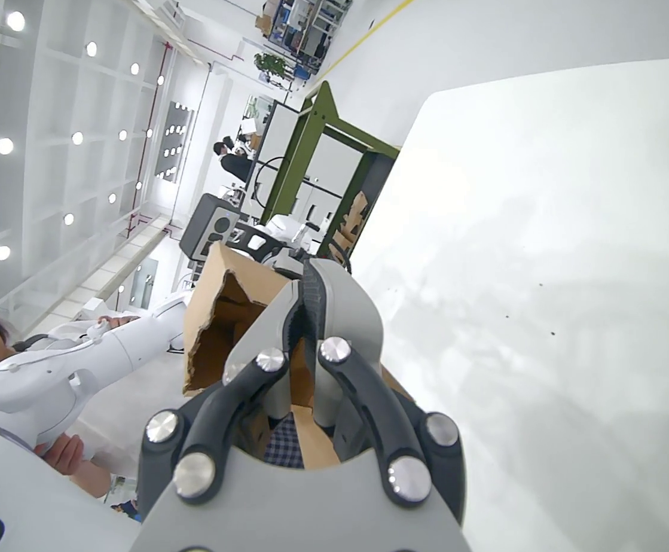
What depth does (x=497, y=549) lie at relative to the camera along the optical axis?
0.797 feet

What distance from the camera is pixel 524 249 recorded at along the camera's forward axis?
0.311 meters

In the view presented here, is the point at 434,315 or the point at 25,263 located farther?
the point at 25,263

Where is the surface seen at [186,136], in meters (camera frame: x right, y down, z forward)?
(-3.402, -3.181, 6.186)

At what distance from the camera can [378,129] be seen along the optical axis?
94.86 inches

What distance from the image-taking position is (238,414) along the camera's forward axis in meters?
0.068

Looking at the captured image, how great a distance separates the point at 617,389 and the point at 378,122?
104.54 inches

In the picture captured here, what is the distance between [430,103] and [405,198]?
0.199 metres

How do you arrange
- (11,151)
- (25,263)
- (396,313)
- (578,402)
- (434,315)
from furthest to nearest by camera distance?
(25,263), (11,151), (396,313), (434,315), (578,402)

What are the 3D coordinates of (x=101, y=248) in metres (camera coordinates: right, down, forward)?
(-4.741, -0.560, 5.327)

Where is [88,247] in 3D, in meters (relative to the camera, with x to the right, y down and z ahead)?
(-4.773, -0.546, 5.022)

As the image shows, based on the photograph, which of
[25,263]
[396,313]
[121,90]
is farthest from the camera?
[121,90]

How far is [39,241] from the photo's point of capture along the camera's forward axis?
401.4cm

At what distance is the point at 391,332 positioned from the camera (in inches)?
18.95

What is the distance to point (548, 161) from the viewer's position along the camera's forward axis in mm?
310

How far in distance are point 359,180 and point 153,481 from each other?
127.4cm

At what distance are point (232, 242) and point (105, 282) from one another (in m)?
6.445

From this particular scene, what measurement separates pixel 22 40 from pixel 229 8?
130.34 inches

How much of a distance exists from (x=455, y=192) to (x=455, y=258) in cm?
10.7

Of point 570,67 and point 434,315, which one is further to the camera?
point 570,67

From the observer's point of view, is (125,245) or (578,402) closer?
(578,402)

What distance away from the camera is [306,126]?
83.3 cm

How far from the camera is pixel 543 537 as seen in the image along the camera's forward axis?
21.6cm
